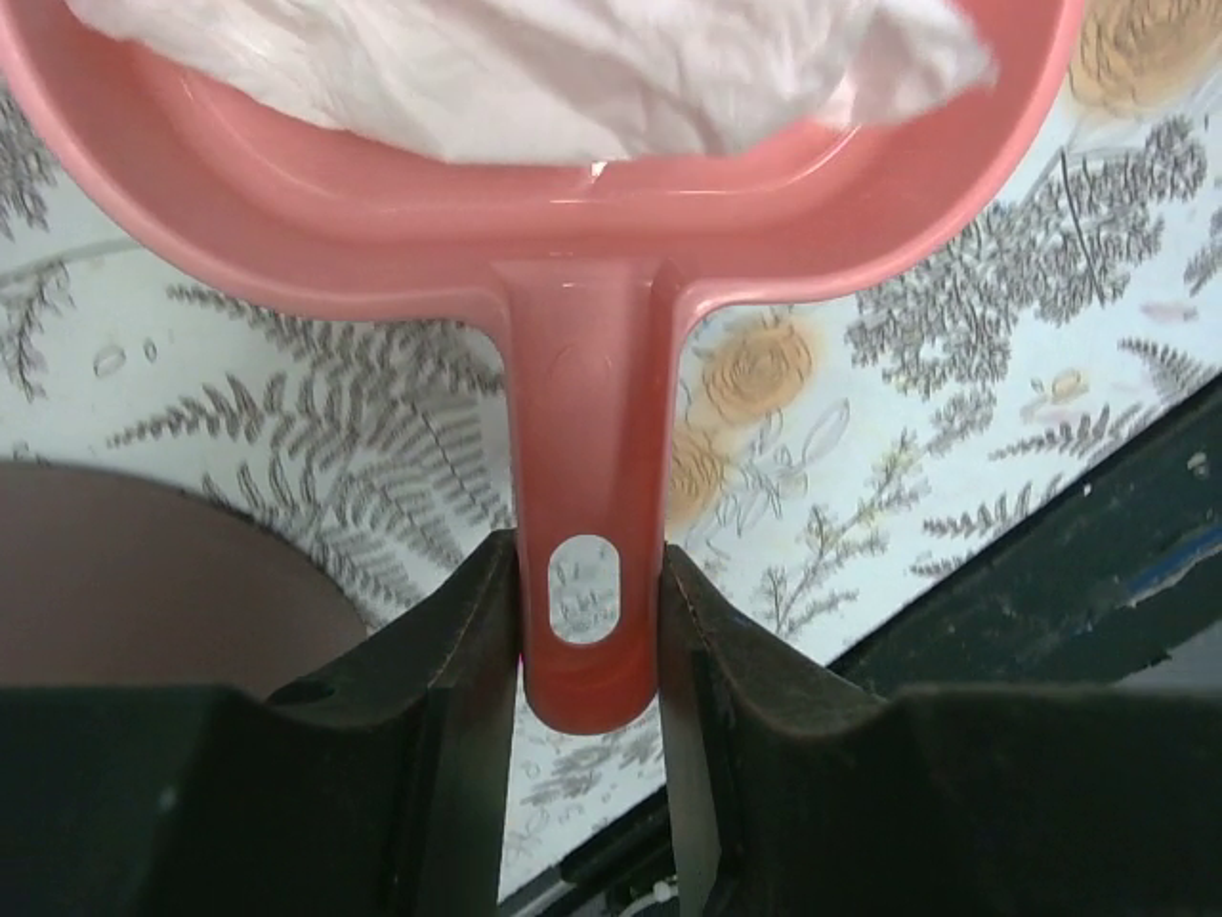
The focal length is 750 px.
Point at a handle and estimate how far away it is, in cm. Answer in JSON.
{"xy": [596, 329], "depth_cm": 11.1}
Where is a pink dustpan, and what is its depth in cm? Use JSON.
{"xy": [583, 272], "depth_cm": 10.9}
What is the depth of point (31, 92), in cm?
8.9
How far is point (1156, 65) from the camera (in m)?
0.151
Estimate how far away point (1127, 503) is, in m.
0.245
